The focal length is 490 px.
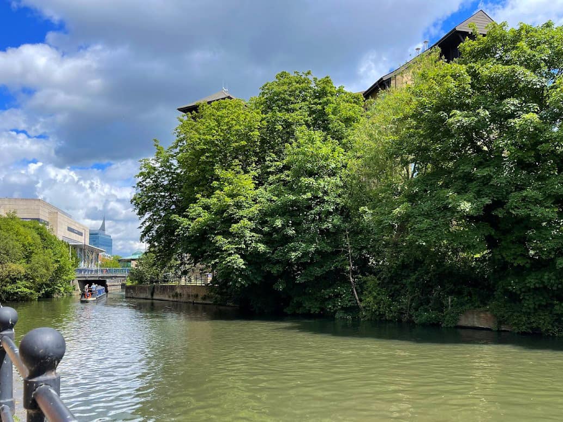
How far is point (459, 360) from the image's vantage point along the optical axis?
14224 millimetres

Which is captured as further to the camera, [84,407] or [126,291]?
[126,291]

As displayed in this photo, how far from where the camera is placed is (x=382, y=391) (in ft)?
34.9

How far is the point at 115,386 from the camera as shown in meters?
11.3

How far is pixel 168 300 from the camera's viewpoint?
182ft

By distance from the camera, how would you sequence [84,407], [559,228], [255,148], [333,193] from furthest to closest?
[255,148]
[333,193]
[559,228]
[84,407]

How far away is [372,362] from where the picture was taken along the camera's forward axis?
14.0 meters

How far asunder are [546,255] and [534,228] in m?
1.20

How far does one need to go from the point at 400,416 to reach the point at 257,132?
2471 cm

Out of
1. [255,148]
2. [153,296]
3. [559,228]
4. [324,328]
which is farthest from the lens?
[153,296]

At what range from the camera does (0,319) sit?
3.26 m

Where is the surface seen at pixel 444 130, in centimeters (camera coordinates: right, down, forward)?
(697, -347, 2113)

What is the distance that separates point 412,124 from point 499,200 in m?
5.80

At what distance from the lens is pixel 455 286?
23294 mm

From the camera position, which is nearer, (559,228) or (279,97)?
(559,228)

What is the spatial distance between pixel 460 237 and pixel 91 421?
1536 centimetres

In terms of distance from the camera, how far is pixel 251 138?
107ft

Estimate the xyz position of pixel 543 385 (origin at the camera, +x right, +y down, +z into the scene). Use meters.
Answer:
(5.93, 3.95, 11.21)

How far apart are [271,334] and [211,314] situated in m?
12.8

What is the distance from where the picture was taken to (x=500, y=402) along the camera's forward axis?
9814 mm

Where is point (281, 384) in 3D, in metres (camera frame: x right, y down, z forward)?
(0.00, 4.01, 11.39)

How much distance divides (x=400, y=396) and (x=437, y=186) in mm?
12705

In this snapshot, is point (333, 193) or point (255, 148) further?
point (255, 148)
